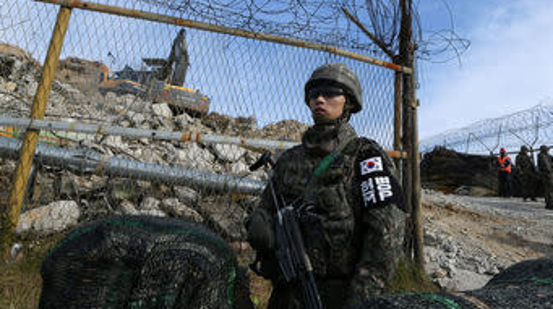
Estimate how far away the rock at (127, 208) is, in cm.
350.2
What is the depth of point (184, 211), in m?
3.59
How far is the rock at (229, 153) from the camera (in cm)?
427.3
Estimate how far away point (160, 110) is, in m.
5.39
